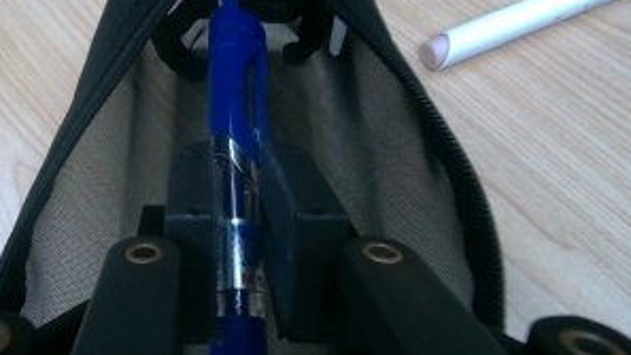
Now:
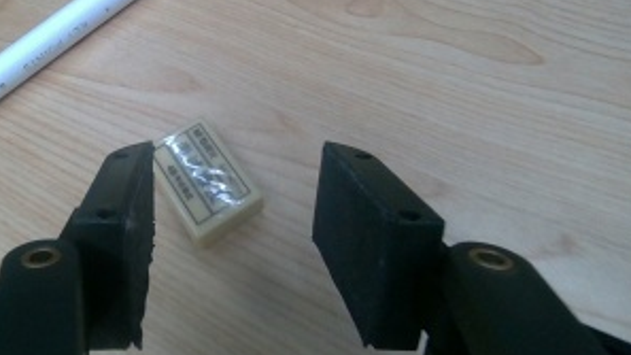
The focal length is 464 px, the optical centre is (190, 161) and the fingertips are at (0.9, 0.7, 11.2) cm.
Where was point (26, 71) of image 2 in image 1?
[578, 10]
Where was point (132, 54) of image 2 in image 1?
out of view
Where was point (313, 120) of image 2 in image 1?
out of view
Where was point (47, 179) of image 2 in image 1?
[589, 120]
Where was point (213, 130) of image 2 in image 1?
out of view
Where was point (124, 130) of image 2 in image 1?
out of view
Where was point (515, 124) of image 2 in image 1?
out of view
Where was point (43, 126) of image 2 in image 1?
[581, 68]
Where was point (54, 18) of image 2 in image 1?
out of view
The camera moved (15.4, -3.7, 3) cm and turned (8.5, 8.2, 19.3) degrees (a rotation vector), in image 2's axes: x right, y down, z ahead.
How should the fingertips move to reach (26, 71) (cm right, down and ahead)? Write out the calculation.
Same point in image 1: (578, 10)
Lens distortion: small
Corrected for the turn = (578, 10) rotated by (-8.5, -8.2, -19.3) degrees = (413, 0)
Disparity in x = 413 - 26 = 387 px
Pixels from centre = 413 - 190 = 223 px
Depth = (focal length * move right - pixels from centre * move ahead) / disparity = (464 * 15.4 - 223 * 3) / 387 = (7145.6 - 669) / 387 = 6476.6 / 387 = 16.7 cm
Right of the camera = (x - centre x) * depth / focal length = (26 - 190) * 16.7 / 464 = -5.9 cm
Down from the camera = (y - centre y) * depth / focal length = (71 - 161) * 16.7 / 464 = -3.2 cm
Offset = (right, down, depth) - fingertips = (-5.9, -3.2, 16.7) - (0.9, 0.7, 11.2) = (-6.8, -3.9, 5.5) cm
Between the fingers? no
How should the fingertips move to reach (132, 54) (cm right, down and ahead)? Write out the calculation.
Same point in image 1: out of view, so can't triangulate
Estimated depth ~ 17.0 cm
Right of the camera = (x - centre x) * depth / focal length = (132 - 190) * 17.0 / 464 = -2.1 cm
Down from the camera = (y - centre y) * depth / focal length = (54 - 161) * 17.0 / 464 = -3.9 cm
Offset = (right, down, depth) - fingertips = (-2.1, -3.9, 17.0) - (0.9, 0.7, 11.2) = (-3.0, -4.6, 5.8) cm
Between the fingers? no
